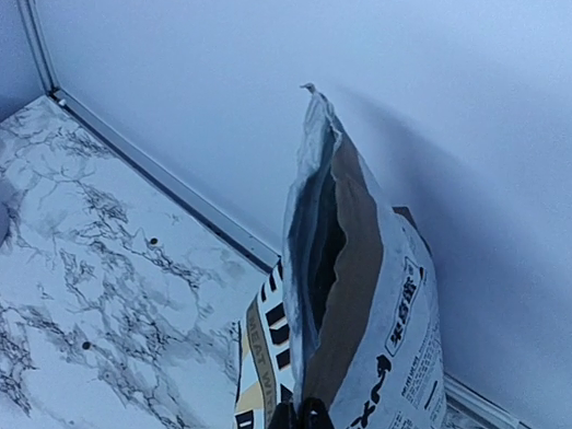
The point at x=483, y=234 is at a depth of 25.6 cm.
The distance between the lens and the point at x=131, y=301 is 41.0 cm.
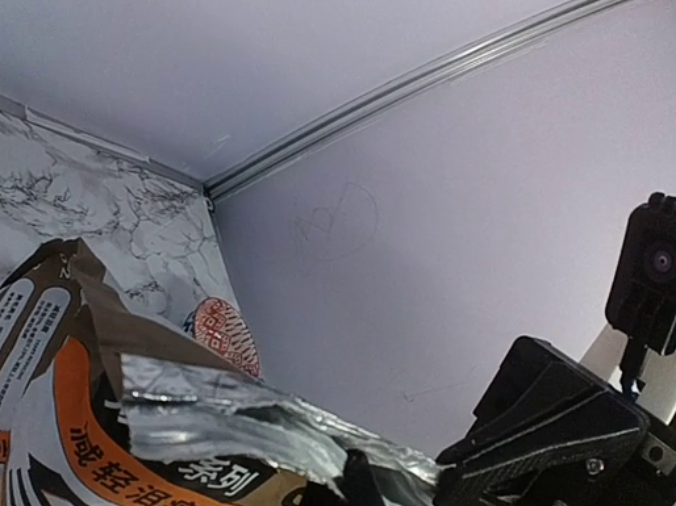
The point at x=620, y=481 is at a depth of 13.4 cm.
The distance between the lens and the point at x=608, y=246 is 57.6 cm.
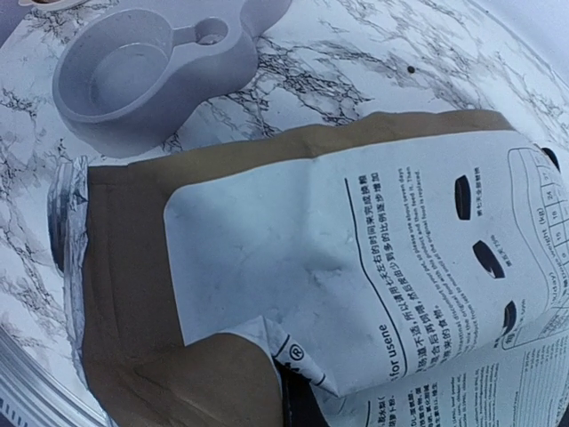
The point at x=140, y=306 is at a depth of 7.8 cm.
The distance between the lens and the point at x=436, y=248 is 9.3 cm.
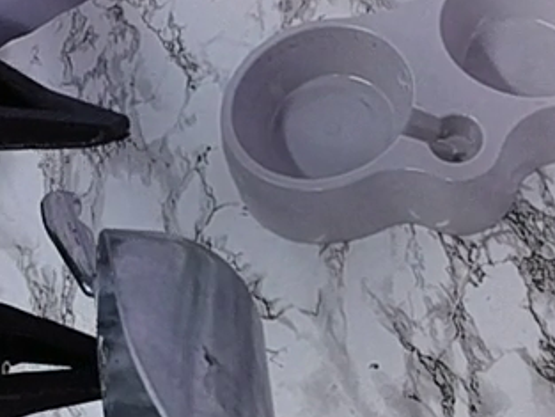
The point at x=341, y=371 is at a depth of 37.1 cm.
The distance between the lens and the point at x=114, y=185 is 48.0 cm.
